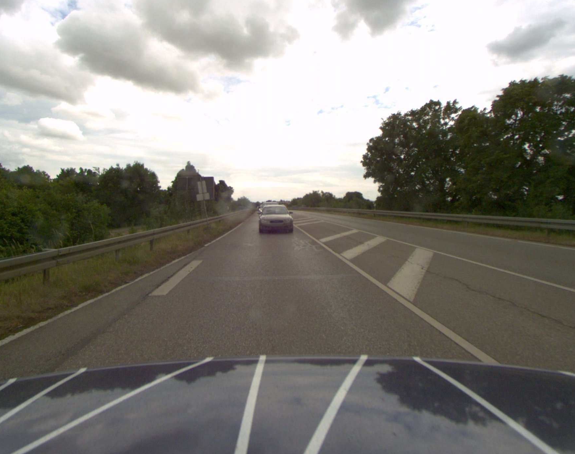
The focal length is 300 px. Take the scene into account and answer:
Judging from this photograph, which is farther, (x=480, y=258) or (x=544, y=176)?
(x=544, y=176)

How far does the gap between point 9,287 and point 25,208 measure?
51.3ft

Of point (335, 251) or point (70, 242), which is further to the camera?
point (70, 242)

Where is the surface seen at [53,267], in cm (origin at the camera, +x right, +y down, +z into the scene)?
(-417, 73, 503)

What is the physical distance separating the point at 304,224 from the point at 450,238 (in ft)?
34.5

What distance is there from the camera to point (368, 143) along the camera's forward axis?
28.4 m

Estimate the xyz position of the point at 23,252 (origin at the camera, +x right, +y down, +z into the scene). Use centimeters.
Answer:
(-1281, 123, 1353)

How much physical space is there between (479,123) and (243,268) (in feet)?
61.5

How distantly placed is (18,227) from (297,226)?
1586cm

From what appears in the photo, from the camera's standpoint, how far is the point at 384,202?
30245 millimetres

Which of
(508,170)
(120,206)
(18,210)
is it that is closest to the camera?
(18,210)

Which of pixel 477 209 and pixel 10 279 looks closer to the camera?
pixel 10 279

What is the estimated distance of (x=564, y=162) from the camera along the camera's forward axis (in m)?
16.6

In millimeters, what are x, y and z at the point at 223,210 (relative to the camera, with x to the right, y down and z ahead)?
(-7075, -1764, 31601)

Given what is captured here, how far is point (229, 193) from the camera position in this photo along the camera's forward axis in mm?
68148

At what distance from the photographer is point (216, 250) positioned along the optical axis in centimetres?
1063

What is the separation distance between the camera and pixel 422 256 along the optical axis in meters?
9.04

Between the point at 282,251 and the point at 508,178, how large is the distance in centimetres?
1425

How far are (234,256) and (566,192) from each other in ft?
54.8

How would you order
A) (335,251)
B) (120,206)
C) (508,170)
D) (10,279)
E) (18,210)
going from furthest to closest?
1. (120,206)
2. (508,170)
3. (18,210)
4. (335,251)
5. (10,279)

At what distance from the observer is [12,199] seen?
1515cm

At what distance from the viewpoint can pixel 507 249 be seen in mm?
10073

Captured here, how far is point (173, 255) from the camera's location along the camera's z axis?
8.79m
